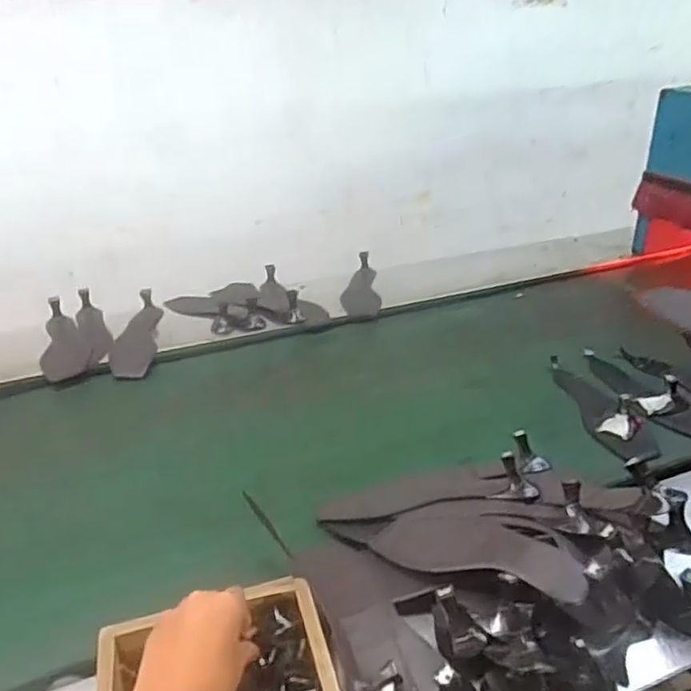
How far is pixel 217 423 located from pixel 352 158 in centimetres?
135.5

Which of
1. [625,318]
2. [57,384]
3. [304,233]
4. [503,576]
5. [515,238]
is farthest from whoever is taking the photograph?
[515,238]

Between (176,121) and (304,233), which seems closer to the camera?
(176,121)

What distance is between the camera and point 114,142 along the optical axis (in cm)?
183.5

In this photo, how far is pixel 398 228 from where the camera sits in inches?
85.64

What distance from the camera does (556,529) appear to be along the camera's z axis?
608 mm

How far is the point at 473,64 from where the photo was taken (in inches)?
82.38

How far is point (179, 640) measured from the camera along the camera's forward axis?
43.6 centimetres

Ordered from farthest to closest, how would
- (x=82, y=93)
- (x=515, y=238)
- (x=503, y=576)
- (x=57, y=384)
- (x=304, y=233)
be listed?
(x=515, y=238) > (x=304, y=233) > (x=82, y=93) > (x=57, y=384) > (x=503, y=576)

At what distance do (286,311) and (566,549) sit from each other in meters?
0.71

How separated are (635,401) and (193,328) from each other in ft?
2.42

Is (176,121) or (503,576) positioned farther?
(176,121)

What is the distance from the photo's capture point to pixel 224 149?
76.23 inches

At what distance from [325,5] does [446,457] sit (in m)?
1.55

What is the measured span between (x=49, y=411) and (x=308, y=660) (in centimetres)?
65.0

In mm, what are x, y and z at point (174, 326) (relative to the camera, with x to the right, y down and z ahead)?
(-309, -34, 1155)

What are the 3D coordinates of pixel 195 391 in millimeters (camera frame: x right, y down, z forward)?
(-231, 71, 983)

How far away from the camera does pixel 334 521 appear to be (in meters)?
0.74

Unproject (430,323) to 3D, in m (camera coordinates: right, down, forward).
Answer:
(0.158, -0.041, 1.186)

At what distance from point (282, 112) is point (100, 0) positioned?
56.6cm

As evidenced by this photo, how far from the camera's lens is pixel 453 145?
2.15 metres

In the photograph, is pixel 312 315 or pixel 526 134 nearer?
pixel 312 315

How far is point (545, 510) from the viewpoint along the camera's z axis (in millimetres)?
675
